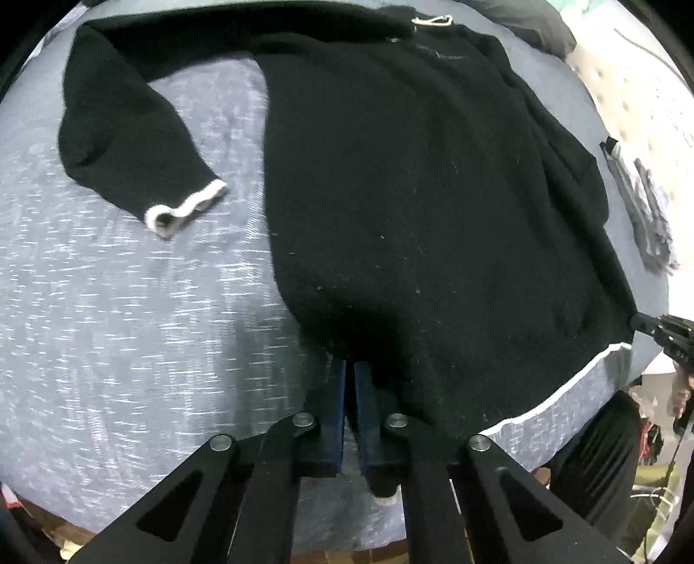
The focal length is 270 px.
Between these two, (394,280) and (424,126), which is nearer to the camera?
(394,280)

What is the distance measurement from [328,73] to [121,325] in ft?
0.780

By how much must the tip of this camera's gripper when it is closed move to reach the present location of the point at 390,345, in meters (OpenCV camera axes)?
(0.023, -0.008, 0.006)

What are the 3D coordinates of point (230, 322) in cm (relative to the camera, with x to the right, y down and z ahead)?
(-5.9, 1.4, 12.7)

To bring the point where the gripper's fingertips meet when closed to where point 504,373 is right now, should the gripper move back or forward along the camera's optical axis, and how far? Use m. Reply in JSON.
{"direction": "forward", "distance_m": 0.026}

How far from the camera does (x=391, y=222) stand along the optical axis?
0.149 meters

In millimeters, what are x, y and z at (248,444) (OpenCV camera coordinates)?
(-31, 47, 71)

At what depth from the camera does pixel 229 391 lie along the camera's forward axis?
4.73 inches

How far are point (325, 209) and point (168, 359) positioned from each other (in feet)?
0.395

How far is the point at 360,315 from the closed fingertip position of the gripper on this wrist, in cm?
2.6

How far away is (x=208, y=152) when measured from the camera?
140 millimetres

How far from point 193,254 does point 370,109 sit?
159 mm

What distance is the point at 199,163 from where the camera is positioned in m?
0.127

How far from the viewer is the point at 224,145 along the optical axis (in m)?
0.144

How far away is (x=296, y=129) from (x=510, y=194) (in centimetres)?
17.8

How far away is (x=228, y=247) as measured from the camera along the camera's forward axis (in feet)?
0.438

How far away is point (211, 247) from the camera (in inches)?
5.15

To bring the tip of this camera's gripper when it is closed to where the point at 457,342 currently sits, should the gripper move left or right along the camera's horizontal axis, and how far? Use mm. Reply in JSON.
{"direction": "right", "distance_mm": 66}

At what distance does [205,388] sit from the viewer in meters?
0.117

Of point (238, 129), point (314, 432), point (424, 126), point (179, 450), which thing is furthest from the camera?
point (424, 126)

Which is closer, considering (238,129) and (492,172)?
(238,129)

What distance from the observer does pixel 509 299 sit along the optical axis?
0.167 meters

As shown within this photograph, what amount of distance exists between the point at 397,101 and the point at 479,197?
0.101 meters

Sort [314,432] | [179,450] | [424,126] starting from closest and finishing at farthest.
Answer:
[314,432] → [179,450] → [424,126]

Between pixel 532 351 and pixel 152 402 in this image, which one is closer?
pixel 152 402

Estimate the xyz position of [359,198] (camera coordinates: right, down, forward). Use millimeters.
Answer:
(8, -57, 150)

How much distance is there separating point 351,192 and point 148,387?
0.162 meters
